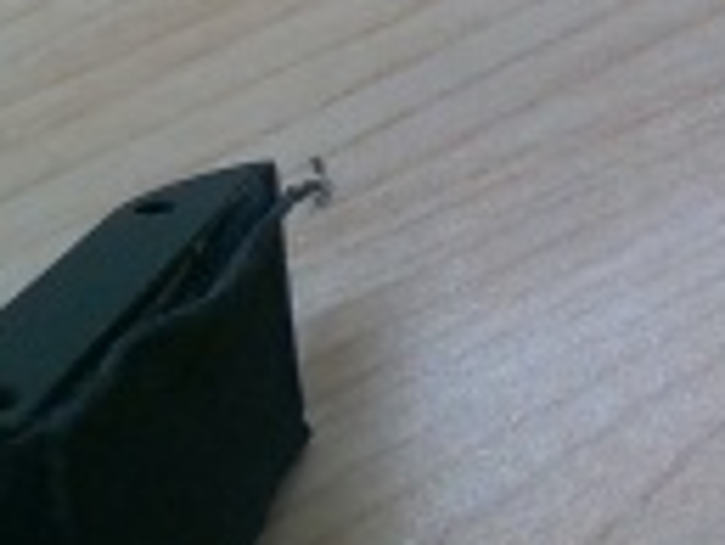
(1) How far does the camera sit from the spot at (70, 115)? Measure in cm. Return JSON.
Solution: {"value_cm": 12.7}
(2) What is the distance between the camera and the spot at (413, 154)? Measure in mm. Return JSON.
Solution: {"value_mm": 117}
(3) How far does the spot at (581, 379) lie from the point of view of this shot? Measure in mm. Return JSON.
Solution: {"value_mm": 104}
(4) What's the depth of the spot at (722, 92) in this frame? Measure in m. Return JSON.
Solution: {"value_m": 0.112}
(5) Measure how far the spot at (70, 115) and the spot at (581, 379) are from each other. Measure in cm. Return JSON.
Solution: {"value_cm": 5.7}
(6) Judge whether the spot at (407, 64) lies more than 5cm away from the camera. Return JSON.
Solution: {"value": true}
